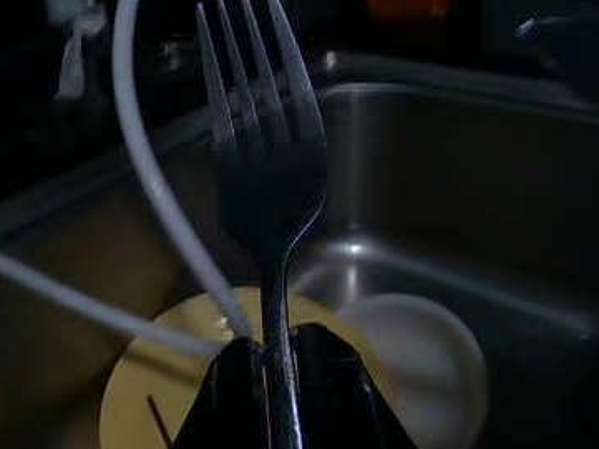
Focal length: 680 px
Looking from the camera, how much further away is point <60, 118> than the fork located at <261, 174>? (in inches) Digits only. If it isn't there, say "null".
13.3
As seen in the photo, which lies farther from the camera: point <186, 70> or point <121, 219>?
point <186, 70>
